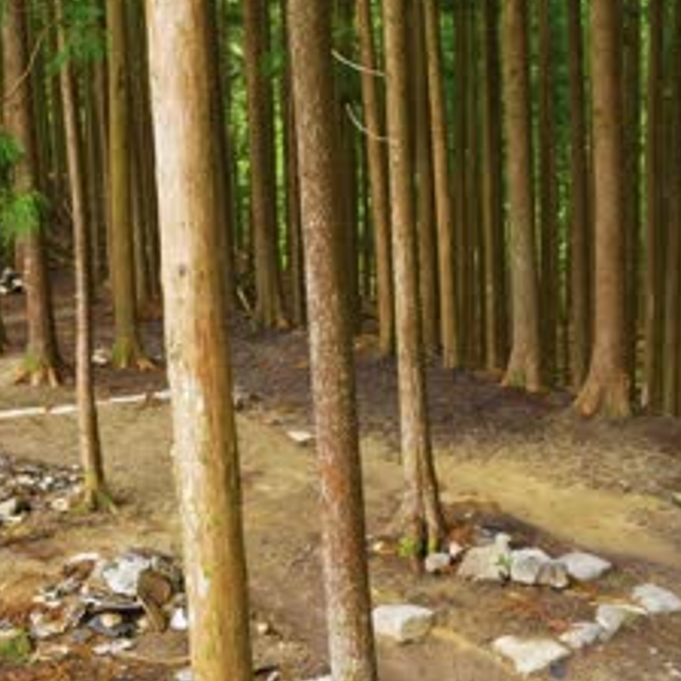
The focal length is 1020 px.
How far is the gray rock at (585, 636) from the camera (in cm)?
685.9
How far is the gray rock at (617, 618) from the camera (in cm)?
710.5
